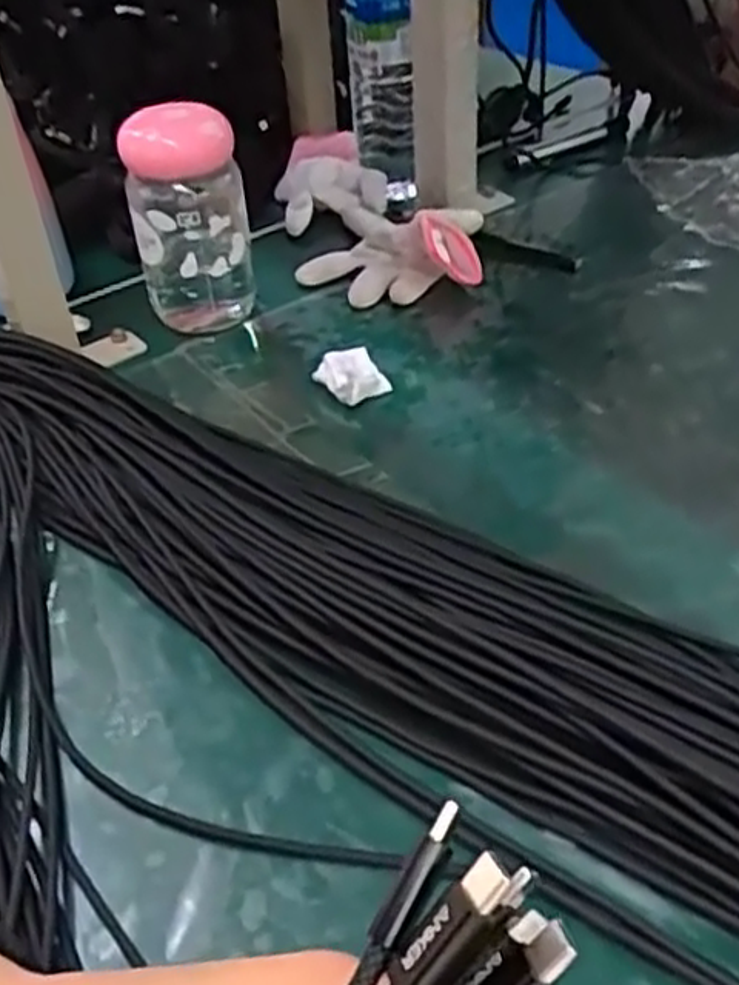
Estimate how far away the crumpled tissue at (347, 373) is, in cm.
56.1
